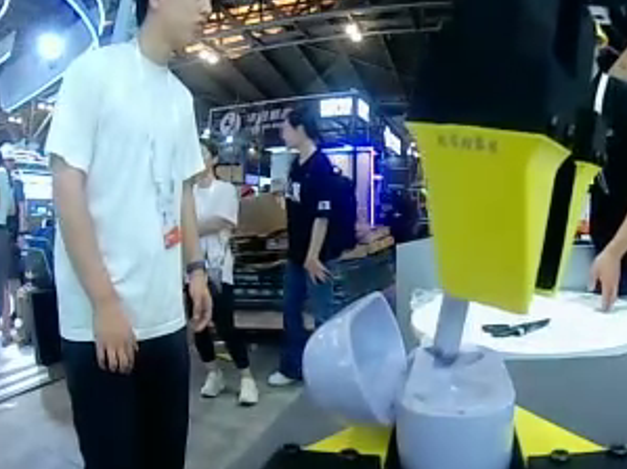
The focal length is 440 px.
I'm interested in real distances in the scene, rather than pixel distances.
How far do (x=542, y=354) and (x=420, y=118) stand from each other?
2.402 feet

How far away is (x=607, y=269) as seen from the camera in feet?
2.875

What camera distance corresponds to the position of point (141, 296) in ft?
2.745

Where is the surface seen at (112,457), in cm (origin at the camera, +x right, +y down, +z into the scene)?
(-44.0, 42.2, 74.4)

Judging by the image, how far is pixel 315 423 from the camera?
483 millimetres

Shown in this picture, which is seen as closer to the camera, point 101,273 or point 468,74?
point 468,74

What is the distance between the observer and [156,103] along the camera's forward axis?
0.837 m

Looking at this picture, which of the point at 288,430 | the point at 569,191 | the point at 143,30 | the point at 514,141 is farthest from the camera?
the point at 143,30

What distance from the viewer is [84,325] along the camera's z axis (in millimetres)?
725

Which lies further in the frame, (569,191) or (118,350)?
(118,350)

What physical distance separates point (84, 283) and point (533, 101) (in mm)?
792

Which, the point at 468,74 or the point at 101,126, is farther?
the point at 101,126

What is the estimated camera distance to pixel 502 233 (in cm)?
7.3

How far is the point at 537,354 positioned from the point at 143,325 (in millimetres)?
755

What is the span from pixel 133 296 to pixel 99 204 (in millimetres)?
188

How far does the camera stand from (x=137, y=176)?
0.802 m

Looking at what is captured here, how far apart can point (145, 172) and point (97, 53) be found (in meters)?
0.259

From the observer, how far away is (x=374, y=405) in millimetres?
95

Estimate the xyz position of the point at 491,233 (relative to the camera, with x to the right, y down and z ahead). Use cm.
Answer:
(3.2, 0.0, 7.5)

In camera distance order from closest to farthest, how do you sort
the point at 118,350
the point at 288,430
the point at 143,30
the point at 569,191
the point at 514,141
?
the point at 514,141
the point at 569,191
the point at 288,430
the point at 118,350
the point at 143,30

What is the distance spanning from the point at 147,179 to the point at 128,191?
5.2 centimetres

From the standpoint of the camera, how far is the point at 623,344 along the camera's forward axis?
25.38 inches

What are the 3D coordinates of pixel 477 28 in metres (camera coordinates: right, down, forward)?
(0.026, -0.036, 0.067)
